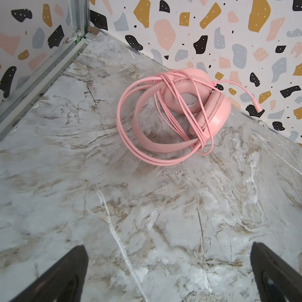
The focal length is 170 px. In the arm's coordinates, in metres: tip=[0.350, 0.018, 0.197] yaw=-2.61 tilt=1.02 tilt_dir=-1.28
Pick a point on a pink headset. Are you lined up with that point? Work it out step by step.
Pink headset: at (174, 115)
Spot straight below the gripper: (121, 259)
Offset right in the image: about 0.086 m
Offset up in the image: about 0.275 m
Image right, in the arm's axes = (cos(yaw), sin(yaw)) = (cos(-2.61), sin(-2.61)) = (-0.862, -0.507)
Image up, in the arm's axes = (-sin(yaw), cos(yaw)) = (0.507, -0.862)
Move = offset right * image right + offset up * image up = 0.086 * (-0.862, -0.507) + 0.275 * (0.507, -0.862) = (0.065, -0.281) m
Goal = tip + move = (0.350, 0.018) + (0.065, -0.281) = (0.415, -0.263) m
Distance to move = sqrt(0.065^2 + (-0.281)^2) = 0.288 m
Lined up (within 0.02 m)? 0.288 >= 0.02, so no
